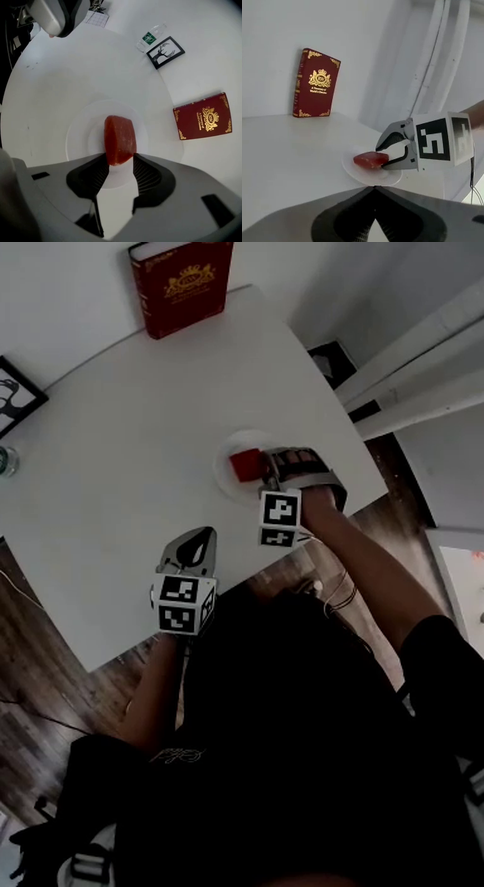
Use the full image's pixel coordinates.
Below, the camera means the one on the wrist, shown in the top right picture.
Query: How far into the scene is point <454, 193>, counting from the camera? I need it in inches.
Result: Approximately 27.3 in.
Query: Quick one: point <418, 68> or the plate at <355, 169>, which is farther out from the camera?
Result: Point <418, 68>.
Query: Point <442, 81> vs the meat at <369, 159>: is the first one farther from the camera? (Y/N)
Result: Y.
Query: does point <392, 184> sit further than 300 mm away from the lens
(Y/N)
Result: N.
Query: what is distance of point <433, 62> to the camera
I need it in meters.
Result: Approximately 0.627 m.
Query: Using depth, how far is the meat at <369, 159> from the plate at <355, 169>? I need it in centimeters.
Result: Approximately 3.9 cm.
